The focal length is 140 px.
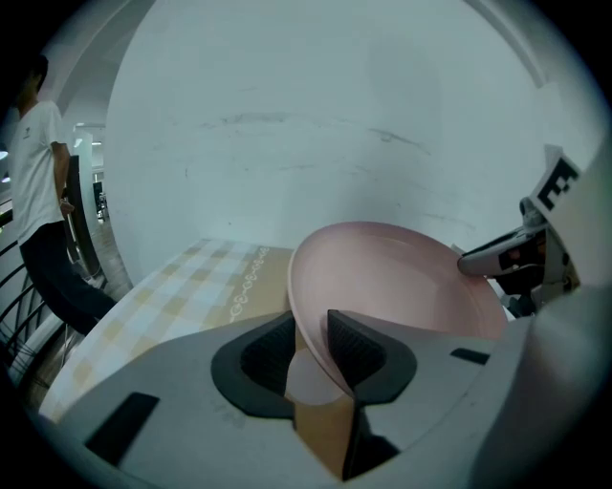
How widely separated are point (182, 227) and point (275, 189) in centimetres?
28.4

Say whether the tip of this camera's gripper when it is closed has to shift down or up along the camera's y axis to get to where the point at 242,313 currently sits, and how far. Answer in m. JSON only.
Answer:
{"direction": "down", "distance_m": 0.038}

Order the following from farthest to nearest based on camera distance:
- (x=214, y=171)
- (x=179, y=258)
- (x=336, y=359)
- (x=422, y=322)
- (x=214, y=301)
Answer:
(x=214, y=171)
(x=179, y=258)
(x=214, y=301)
(x=422, y=322)
(x=336, y=359)

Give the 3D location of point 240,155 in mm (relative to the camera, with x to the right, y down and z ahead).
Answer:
(-142, -184, 258)

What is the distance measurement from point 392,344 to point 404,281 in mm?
125

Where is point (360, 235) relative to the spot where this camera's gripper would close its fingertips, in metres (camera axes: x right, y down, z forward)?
(0.062, -0.063, 0.075)

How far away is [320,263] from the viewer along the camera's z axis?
0.482 ft

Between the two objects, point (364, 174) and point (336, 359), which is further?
point (364, 174)

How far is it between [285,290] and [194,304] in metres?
0.13

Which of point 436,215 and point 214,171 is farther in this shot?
point 436,215

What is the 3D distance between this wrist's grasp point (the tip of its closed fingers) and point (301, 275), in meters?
0.03

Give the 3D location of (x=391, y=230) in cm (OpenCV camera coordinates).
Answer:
(11.8, -1.8, 18.9)

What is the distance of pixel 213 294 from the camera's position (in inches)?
7.22

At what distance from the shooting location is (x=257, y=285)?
218mm

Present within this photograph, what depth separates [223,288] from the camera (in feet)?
0.65

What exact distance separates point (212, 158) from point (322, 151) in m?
0.24

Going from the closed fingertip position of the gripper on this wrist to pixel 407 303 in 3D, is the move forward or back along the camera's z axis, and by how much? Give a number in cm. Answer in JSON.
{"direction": "forward", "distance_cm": 2.3}

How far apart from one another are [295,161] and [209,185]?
7.92 inches

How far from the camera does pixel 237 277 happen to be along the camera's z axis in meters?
0.23

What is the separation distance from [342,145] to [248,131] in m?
0.20

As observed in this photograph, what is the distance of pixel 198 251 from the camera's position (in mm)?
274

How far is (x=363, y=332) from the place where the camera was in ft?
0.22

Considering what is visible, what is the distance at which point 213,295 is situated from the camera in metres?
0.18

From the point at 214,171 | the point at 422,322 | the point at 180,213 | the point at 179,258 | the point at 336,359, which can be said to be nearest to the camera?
the point at 336,359

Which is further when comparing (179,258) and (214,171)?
(214,171)

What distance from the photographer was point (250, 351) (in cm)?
5.5

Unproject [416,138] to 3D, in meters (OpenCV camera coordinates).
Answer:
(0.241, -0.236, 0.235)
